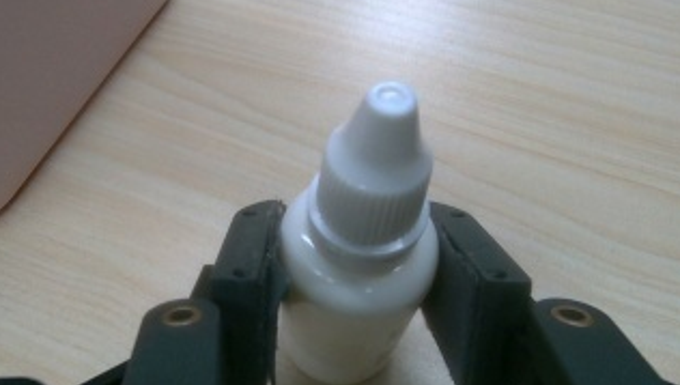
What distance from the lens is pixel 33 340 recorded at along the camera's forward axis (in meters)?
0.12

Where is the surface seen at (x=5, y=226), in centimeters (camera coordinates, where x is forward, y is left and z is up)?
(14.2, 10.8, -1.1)

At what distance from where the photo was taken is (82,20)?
0.15 m

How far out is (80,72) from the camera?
15.9cm

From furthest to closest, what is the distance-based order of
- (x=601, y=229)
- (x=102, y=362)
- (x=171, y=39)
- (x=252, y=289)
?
(x=171, y=39)
(x=601, y=229)
(x=102, y=362)
(x=252, y=289)

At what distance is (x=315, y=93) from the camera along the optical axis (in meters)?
0.18

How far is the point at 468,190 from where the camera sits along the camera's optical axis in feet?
0.52

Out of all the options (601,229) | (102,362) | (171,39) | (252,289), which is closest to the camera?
(252,289)

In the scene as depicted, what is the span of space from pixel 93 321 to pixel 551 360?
119 millimetres

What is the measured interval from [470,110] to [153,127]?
4.59 inches

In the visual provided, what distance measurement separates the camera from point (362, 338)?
8.6 cm

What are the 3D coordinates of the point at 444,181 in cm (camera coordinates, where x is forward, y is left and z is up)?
(16.0, -3.5, 0.4)

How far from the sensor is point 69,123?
163 millimetres

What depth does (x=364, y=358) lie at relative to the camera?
0.09 meters

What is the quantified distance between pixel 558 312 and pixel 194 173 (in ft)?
0.40

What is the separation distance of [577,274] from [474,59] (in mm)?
94

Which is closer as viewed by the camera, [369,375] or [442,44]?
[369,375]

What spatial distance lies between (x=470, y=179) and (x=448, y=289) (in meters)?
0.08

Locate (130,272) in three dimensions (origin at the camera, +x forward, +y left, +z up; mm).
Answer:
(137, 64, -24)

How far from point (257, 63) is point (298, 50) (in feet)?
0.06

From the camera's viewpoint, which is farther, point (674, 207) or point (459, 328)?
point (674, 207)

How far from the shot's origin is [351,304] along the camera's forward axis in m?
0.08

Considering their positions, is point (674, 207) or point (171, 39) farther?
point (171, 39)
